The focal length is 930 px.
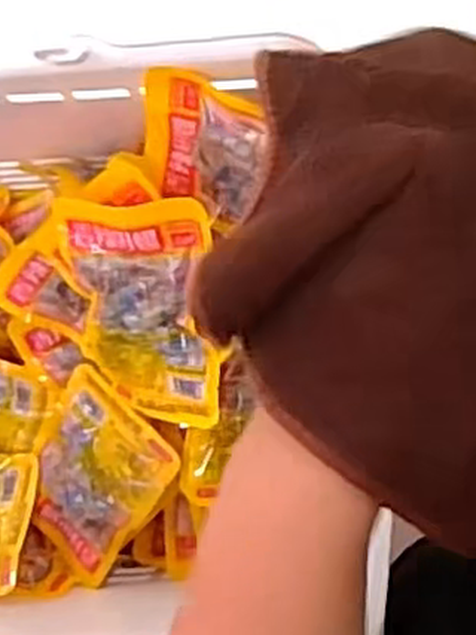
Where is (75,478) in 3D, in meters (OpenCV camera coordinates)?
(-0.094, 0.094, 0.541)

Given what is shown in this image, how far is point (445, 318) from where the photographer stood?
0.221 m

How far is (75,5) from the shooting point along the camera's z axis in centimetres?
56.8

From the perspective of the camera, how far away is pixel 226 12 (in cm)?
55.8

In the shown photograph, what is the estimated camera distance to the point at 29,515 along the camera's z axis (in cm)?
55.0

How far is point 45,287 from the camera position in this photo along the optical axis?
53.6 centimetres

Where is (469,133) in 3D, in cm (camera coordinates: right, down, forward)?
(5.6, -4.4, 22.7)

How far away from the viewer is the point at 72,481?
21.34 inches

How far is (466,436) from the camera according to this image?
0.235 metres

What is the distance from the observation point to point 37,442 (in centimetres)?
57.1

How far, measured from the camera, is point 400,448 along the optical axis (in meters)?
0.234

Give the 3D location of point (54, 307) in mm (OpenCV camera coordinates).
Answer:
(-103, -4, 539)
